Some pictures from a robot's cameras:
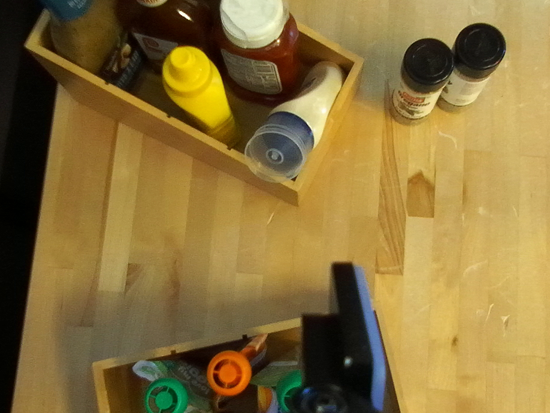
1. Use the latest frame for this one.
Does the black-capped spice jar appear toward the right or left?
Right.
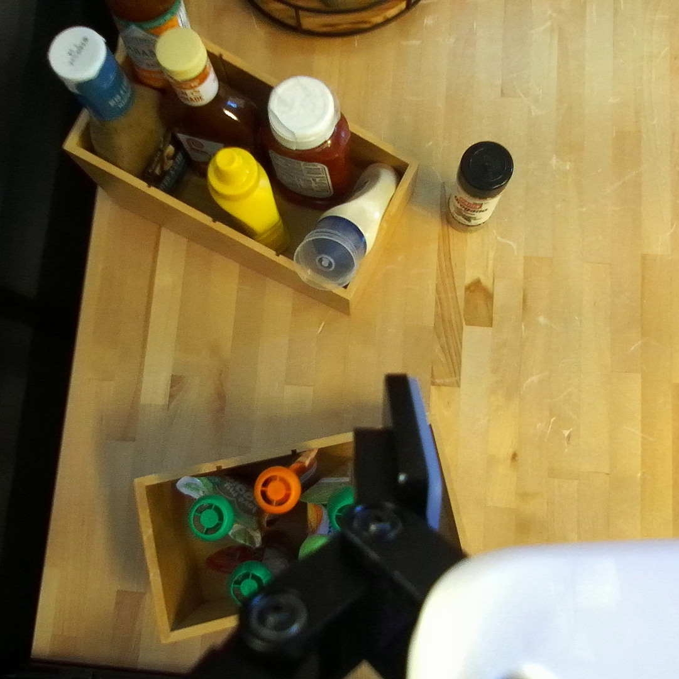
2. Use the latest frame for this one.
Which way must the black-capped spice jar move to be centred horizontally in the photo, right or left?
Left.
